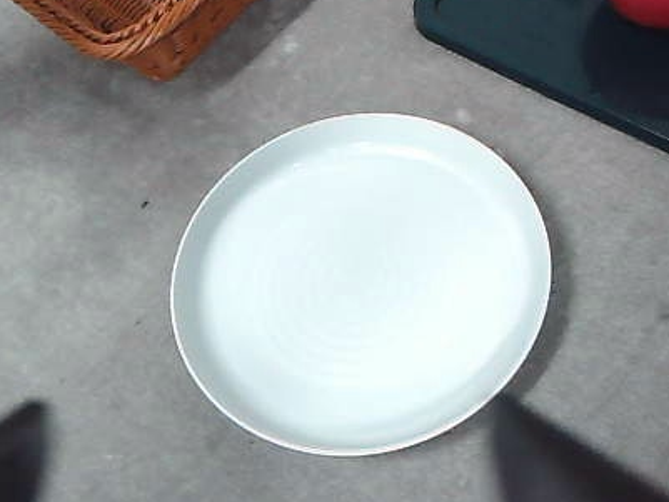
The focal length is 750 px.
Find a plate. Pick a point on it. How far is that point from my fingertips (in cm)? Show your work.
Where the fingertips would meet: pixel (272, 420), depth ≈ 12.3 cm
Plate: pixel (362, 267), depth ≈ 38.1 cm
Forward = object depth - fingertip depth = 38.1 - 12.3 = 25.8 cm
Right of the fingertips ≈ 4.8 cm
Down from the fingertips ≈ -1.5 cm
Distance = √(forward² + right² + down²) = √(25.8² + 4.8² + (-1.5)²) = 26.3 cm
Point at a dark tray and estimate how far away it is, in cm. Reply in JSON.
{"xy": [514, 0], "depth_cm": 43.9}
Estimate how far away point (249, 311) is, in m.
0.386
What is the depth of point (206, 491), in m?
0.351
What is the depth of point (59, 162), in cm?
48.3
